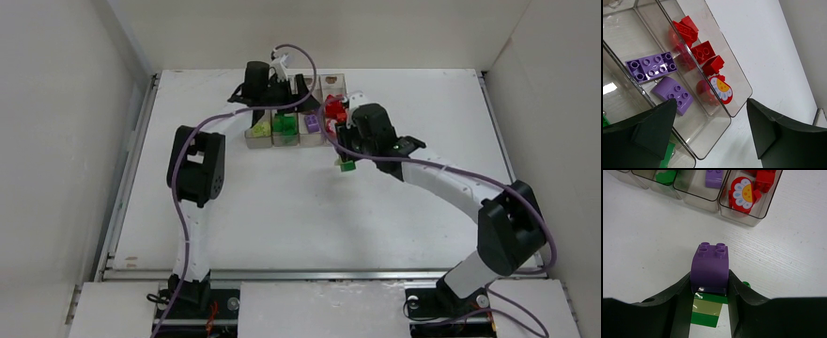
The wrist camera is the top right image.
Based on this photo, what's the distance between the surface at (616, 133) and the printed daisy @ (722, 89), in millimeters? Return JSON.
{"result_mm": 198}
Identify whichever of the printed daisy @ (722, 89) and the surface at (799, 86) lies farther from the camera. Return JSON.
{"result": "surface at (799, 86)"}
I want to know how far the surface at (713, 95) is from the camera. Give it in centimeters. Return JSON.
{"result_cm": 21.4}
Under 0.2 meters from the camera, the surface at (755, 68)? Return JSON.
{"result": false}
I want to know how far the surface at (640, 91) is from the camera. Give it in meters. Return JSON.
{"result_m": 0.145}
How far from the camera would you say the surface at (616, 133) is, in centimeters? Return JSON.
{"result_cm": 6.1}
